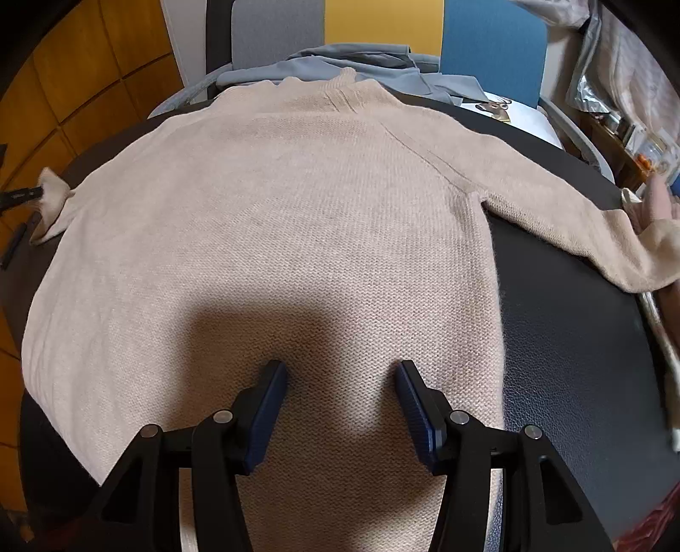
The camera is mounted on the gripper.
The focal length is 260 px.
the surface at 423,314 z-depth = 12.9 centimeters
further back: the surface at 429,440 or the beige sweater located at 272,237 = The beige sweater located at 272,237
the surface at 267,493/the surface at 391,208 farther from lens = The surface at 391,208
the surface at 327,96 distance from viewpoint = 23.3 centimeters
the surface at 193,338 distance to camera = 12.6 centimeters
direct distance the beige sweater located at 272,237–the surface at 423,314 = 9.9 centimeters
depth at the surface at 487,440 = 6.2 centimeters
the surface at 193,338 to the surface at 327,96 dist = 28.1 centimeters
